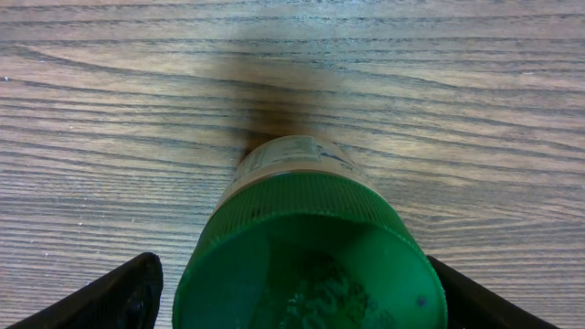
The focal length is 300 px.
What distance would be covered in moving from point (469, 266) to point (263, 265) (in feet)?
0.489

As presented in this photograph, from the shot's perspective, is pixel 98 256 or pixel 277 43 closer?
pixel 277 43

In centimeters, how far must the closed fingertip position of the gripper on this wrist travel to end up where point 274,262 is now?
3.7

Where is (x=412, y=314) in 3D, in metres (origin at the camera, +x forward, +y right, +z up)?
(0.064, 0.027, -0.033)

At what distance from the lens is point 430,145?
0.471 feet

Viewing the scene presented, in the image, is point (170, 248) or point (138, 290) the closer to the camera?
point (138, 290)

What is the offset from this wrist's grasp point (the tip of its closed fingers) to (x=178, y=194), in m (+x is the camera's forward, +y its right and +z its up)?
(0.054, -0.056, 0.019)

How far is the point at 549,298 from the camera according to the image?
16.7 cm

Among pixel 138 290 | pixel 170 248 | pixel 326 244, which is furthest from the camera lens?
pixel 170 248

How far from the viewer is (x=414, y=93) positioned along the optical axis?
137 millimetres

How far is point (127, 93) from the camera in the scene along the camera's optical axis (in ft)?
0.446

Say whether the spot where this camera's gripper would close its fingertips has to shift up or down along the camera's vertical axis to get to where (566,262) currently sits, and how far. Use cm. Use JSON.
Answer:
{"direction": "down", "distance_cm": 2.0}

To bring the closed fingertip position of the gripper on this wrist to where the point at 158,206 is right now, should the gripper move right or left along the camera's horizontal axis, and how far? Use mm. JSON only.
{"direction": "left", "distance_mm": 67}

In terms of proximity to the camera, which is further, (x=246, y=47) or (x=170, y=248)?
(x=170, y=248)

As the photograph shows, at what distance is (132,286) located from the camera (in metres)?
0.079

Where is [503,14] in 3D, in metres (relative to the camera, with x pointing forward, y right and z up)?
(0.128, 0.093, 0.065)

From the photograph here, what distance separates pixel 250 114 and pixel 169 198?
0.197ft

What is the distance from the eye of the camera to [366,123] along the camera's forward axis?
0.461 feet

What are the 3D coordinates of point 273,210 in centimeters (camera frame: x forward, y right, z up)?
(6.1, -0.3, -1.0)

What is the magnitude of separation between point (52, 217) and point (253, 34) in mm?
138

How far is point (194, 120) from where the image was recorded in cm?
13.9

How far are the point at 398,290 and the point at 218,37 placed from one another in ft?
0.392

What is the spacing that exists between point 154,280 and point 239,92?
8.4 centimetres

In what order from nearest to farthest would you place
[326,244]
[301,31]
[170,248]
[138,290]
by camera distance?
[326,244] → [138,290] → [301,31] → [170,248]

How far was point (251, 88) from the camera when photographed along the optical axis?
0.136 metres

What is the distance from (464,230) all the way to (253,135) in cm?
12.1

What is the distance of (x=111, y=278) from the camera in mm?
74
